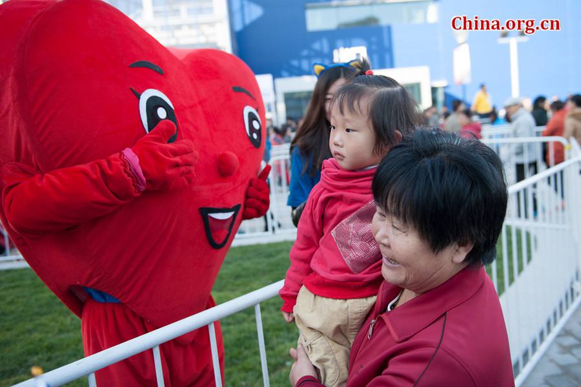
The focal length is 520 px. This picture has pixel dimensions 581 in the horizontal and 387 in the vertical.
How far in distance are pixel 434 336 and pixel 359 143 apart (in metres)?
0.62

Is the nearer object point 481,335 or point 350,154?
point 481,335

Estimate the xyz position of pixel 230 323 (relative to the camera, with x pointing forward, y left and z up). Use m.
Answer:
(4.29, 0.50, -1.08)

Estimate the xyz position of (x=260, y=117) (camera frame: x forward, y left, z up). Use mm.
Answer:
(2584, 150, 377)

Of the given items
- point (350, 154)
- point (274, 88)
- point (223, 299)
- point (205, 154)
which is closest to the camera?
point (350, 154)

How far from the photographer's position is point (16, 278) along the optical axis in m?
5.92

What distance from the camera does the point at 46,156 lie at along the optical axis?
1753 millimetres

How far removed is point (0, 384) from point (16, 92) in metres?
2.57

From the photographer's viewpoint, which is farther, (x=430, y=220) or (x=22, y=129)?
(x=22, y=129)

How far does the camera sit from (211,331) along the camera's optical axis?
1.61m

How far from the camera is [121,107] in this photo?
1861 mm

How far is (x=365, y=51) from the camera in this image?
2.63 m

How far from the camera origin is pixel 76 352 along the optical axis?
383 centimetres

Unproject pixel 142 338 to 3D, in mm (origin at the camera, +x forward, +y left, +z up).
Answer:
(1416, 405, -396)

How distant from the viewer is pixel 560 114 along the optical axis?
8.34 metres

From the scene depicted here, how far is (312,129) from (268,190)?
0.38m

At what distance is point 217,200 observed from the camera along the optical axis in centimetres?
217

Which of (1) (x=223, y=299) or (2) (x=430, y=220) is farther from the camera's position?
(1) (x=223, y=299)

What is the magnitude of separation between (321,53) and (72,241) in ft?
65.8

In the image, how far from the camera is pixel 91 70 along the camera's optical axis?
1.82m

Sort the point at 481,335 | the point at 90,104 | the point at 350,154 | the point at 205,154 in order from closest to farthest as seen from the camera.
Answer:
the point at 481,335 → the point at 350,154 → the point at 90,104 → the point at 205,154

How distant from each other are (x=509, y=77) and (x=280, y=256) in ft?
56.7

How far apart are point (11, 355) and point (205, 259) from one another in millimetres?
2577
